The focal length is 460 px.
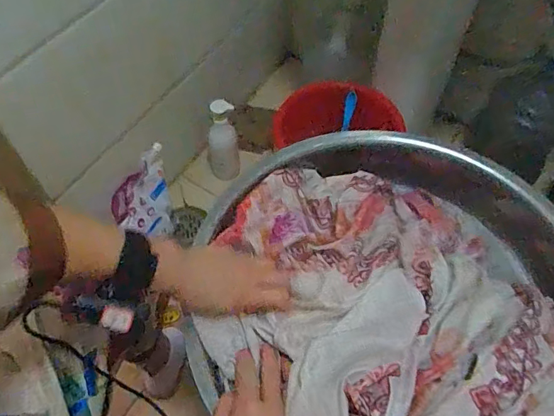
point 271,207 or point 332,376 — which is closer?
point 332,376

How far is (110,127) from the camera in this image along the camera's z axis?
1.020 metres

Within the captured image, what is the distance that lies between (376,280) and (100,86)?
2.462 feet

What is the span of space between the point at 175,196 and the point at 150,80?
1.188 ft

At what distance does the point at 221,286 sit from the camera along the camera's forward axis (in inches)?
18.47

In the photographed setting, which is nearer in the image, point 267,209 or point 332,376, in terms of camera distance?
point 332,376

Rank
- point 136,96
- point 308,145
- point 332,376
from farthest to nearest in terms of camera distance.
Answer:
point 136,96 > point 308,145 > point 332,376

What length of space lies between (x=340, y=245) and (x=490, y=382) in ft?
0.609

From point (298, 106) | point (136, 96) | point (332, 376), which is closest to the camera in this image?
point (332, 376)

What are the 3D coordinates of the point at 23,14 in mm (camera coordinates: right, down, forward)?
(-403, -308, 713)

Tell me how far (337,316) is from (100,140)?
750mm

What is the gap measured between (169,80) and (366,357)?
0.869 metres

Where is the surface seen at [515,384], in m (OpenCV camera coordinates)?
(0.212, 0.157, 0.429)

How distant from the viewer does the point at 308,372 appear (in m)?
0.416

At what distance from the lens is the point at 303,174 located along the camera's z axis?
2.030 feet

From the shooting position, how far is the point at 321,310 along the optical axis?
484 mm

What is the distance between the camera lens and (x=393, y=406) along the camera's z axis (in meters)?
0.412

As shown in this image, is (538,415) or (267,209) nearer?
(538,415)

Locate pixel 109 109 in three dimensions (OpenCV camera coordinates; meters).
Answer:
(-0.372, -0.217, 1.005)

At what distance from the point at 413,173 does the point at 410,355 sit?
0.317 metres

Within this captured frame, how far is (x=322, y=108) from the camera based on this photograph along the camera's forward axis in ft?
4.032

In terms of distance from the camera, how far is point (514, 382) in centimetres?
43.0

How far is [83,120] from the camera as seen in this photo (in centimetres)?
97.3
